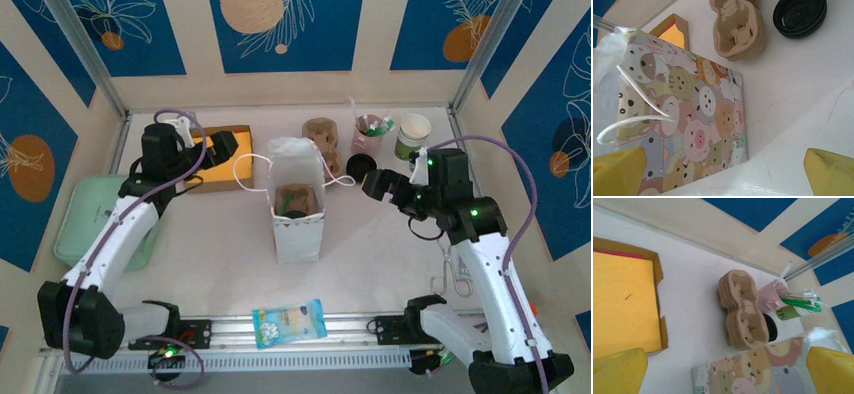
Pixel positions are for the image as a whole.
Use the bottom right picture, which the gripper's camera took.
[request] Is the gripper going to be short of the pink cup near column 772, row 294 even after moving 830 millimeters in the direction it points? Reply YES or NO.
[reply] NO
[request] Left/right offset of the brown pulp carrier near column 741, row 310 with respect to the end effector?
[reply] right by 43 millimeters
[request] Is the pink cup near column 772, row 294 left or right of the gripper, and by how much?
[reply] right by 143 millimeters
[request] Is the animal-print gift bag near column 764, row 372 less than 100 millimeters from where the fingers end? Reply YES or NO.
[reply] NO
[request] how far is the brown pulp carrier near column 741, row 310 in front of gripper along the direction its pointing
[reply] 289 millimeters
